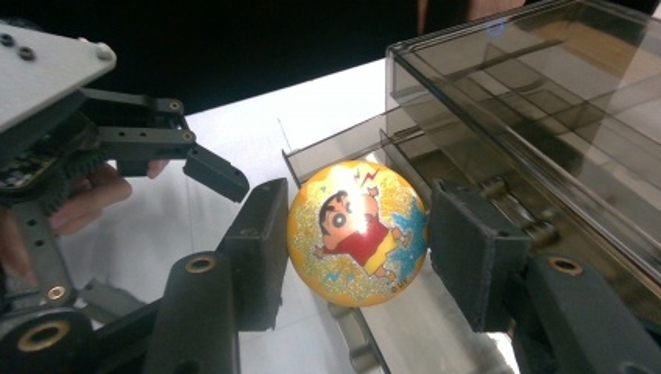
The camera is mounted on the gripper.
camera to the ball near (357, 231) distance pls About 3.3 inches from the camera.
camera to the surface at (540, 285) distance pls About 2.4 inches from the camera.
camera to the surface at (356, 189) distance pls About 3.5 inches from the camera.
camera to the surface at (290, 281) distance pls About 8.6 inches from the camera.
